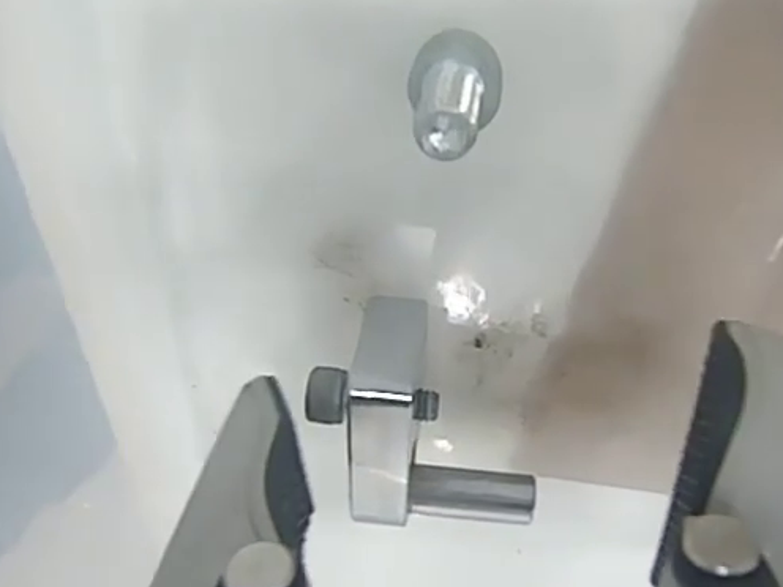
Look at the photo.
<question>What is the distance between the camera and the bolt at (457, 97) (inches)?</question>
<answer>Approximately 4.1 in</answer>
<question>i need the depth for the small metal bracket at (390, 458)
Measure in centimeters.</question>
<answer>Approximately 11.6 cm</answer>
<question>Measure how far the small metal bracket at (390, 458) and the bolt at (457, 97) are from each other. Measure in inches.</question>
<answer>Approximately 2.1 in</answer>
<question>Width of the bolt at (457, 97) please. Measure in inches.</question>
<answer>Approximately 0.5 in</answer>
